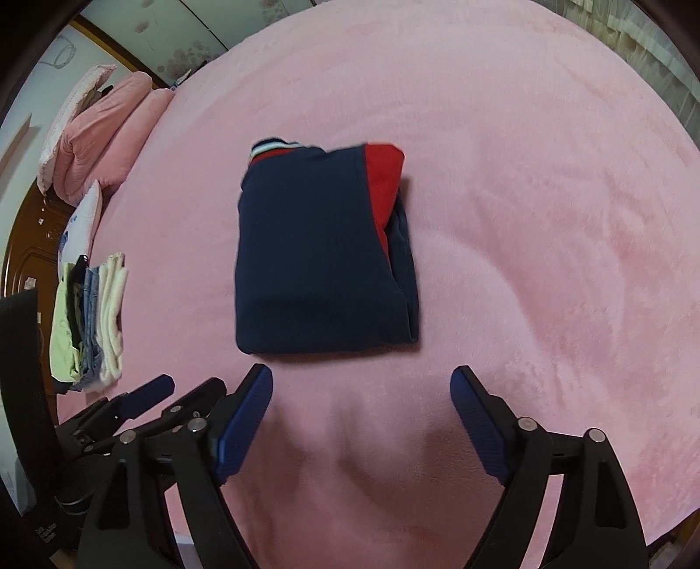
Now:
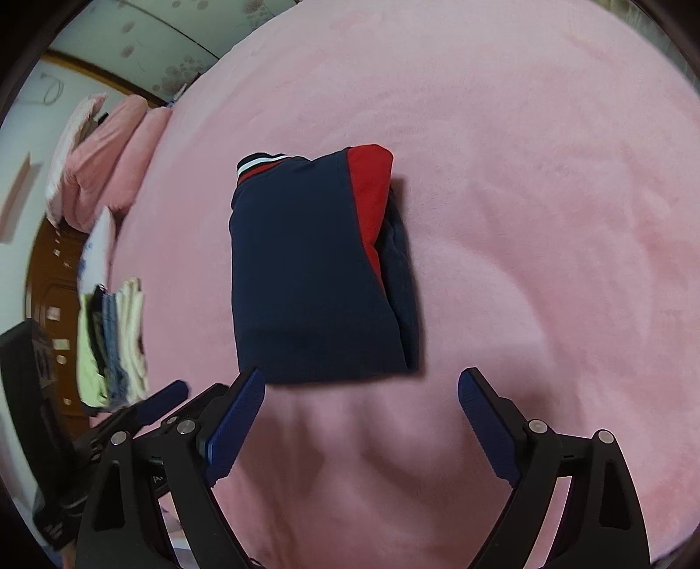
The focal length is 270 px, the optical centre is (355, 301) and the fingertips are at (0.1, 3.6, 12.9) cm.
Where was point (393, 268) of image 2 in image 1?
[398, 252]
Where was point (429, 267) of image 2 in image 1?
[428, 256]
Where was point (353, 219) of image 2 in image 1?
[366, 205]
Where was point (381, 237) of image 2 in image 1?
[390, 223]
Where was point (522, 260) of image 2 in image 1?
[510, 256]
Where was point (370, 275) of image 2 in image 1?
[380, 254]
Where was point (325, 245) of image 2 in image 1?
[337, 224]
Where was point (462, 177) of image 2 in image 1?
[462, 182]
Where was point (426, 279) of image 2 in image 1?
[425, 267]
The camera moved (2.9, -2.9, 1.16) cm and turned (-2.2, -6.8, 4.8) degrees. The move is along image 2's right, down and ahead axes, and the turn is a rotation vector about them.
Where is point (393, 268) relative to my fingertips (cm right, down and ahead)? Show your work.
Same point in image 1: (398, 252)
Lens distortion: small
Corrected for the turn = (398, 252) rotated by (2.2, 6.8, -4.8) degrees = (427, 235)
Disparity in x = 427 - 393 = 34 px
Pixels from centre = 427 - 355 = 72 px
Depth = (focal length * move right - pixels from centre * move ahead) / disparity = (270 * 2.9 - 72 * 1.16) / 34 = (783 - 83.52) / 34 = 699.48 / 34 = 20.6 cm
Right of the camera = (x - centre x) * depth / focal length = (393 - 355) * 20.6 / 270 = 2.9 cm
Down from the camera = (y - centre y) * depth / focal length = (268 - 301) * 20.6 / 270 = -2.5 cm
Offset = (right, down, depth) - fingertips = (2.9, -2.5, 20.6) - (0.1, 3.6, 12.9) = (2.8, -6.1, 7.7) cm
Would the fingertips close on that exact spot? no
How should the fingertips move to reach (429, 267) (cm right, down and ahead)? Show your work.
Same point in image 1: (428, 256)
Lens distortion: small
Corrected for the turn = (428, 256) rotated by (2.2, 6.8, -4.8) degrees = (460, 236)
Disparity in x = 460 - 429 = 31 px
Pixels from centre = 460 - 355 = 105 px
Depth = (focal length * move right - pixels from centre * move ahead) / disparity = (270 * 2.9 - 105 * 1.16) / 31 = (783 - 121.8) / 31 = 661.2 / 31 = 21.3 cm
Right of the camera: about 6.0 cm
Down from the camera: about -2.8 cm
Offset = (right, down, depth) - fingertips = (6.0, -2.8, 21.3) - (0.1, 3.6, 12.9) = (5.9, -6.4, 8.4) cm
Would the fingertips close on that exact spot? no
